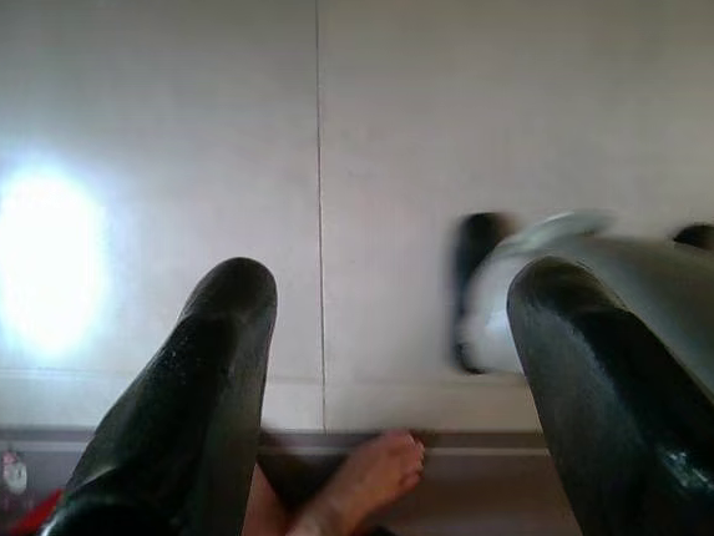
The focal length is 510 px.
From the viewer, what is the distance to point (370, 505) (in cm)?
64.7

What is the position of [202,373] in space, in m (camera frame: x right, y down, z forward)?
(-0.019, 0.013, 0.064)

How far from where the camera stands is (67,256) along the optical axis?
715 mm

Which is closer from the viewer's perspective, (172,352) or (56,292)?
(172,352)

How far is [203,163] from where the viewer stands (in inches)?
26.09

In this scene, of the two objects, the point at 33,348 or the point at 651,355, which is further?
the point at 33,348

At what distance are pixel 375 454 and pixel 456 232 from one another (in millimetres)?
306

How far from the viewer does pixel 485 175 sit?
2.030ft

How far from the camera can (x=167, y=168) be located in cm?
67.0

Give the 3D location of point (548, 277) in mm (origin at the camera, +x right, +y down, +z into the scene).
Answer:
(36, 2, 95)

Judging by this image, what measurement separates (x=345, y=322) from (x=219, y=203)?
0.749ft

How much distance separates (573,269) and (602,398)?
0.034 m

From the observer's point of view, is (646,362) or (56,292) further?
(56,292)

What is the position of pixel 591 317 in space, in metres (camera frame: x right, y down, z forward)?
(0.035, 0.007, 0.076)

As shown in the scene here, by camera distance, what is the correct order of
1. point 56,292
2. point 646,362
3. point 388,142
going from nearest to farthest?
point 646,362
point 388,142
point 56,292

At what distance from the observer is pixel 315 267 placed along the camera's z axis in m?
0.672

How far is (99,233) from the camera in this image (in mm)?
703

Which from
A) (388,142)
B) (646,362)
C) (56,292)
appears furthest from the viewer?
(56,292)

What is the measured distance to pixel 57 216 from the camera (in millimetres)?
705

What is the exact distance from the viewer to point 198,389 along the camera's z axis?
0.062 m

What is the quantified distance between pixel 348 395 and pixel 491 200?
0.326 meters

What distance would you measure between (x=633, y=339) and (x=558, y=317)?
0.53 inches

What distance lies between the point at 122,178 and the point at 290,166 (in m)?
0.233
